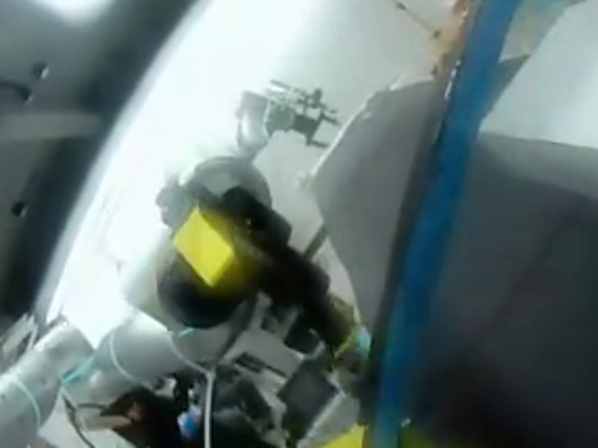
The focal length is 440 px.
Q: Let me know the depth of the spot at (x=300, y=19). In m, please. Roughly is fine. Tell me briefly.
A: Estimated at 4.2 meters.
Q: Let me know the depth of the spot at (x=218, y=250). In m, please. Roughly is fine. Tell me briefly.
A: Estimated at 0.2 meters.
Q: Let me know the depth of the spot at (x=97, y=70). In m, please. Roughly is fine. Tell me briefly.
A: Estimated at 3.9 meters.
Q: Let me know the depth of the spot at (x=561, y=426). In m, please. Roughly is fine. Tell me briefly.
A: Estimated at 0.3 meters.
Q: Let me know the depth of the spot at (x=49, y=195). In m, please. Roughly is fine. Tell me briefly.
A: Estimated at 4.0 meters.
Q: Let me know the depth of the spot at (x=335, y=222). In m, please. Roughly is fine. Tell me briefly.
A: Estimated at 1.5 meters.
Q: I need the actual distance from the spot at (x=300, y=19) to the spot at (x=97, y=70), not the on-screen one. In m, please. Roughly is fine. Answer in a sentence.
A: The distance is about 2.1 meters.
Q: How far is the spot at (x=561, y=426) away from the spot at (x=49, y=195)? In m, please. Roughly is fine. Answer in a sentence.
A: They're about 4.6 meters apart.
